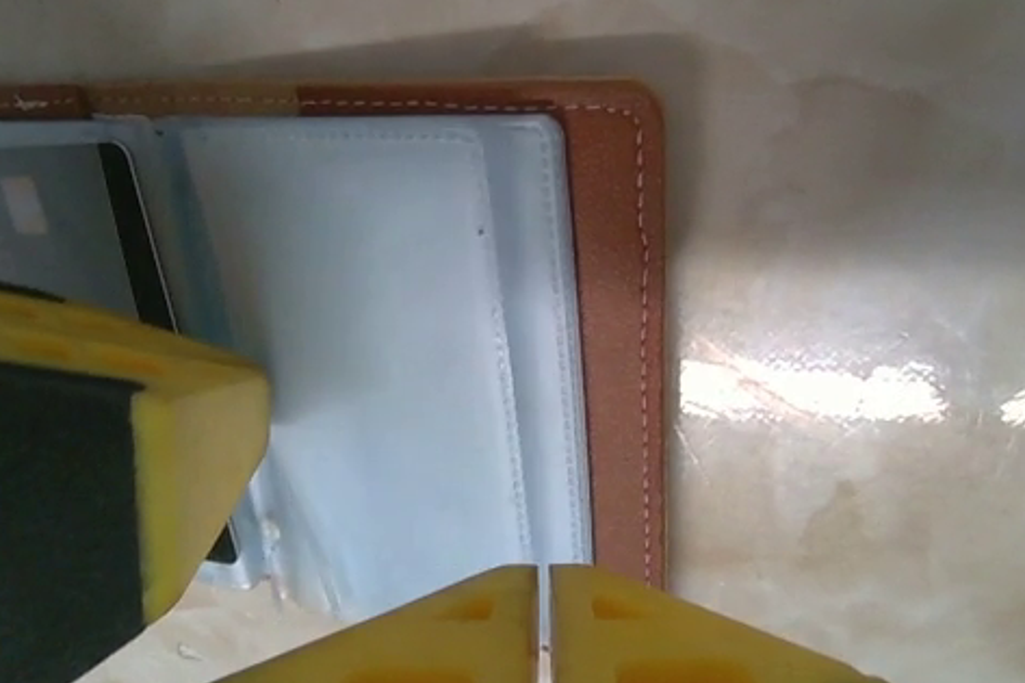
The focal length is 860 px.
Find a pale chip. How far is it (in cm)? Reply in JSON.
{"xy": [24, 222], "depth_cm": 15.4}
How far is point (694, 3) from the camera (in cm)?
11.7
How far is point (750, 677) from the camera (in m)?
0.067
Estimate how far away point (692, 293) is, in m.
0.132
